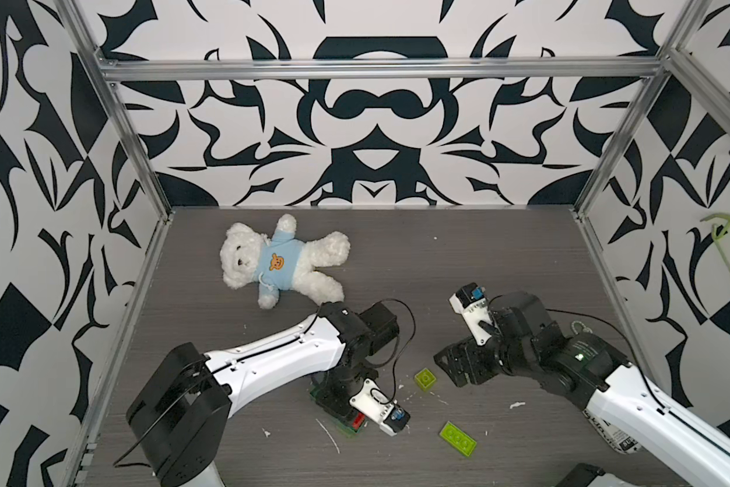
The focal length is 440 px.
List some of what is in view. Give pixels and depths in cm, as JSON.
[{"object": "lime square lego brick", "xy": [425, 378], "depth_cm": 90.2}, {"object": "lime long lego brick", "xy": [455, 437], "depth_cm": 84.2}]
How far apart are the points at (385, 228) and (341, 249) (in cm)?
27.8
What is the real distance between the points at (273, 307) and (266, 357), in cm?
50.5
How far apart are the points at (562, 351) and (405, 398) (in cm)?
41.6
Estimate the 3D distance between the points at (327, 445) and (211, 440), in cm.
43.3
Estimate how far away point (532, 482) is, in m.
0.807
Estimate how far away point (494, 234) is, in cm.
122.9
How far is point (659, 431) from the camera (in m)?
0.467
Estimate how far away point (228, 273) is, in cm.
103.4
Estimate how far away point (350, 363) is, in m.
0.625
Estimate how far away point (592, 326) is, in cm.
99.5
